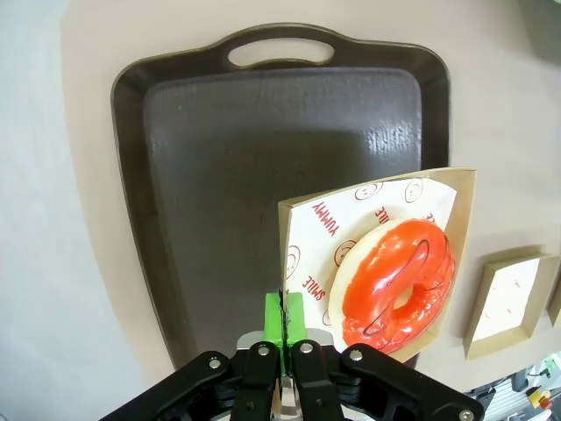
Question: Can you tell if the brown cardboard box near (458, 209) is closer to the camera than the spot at (372, 360)?
A: Yes B: No
Answer: B

Question: Which is nearer to the camera, would you say: the spot at (378, 32) or the spot at (133, 273)?
A: the spot at (378, 32) B: the spot at (133, 273)
Answer: A

Question: Which one is more distant from the lens: the spot at (340, 116) or the spot at (46, 152)?
A: the spot at (46, 152) B: the spot at (340, 116)
Answer: A

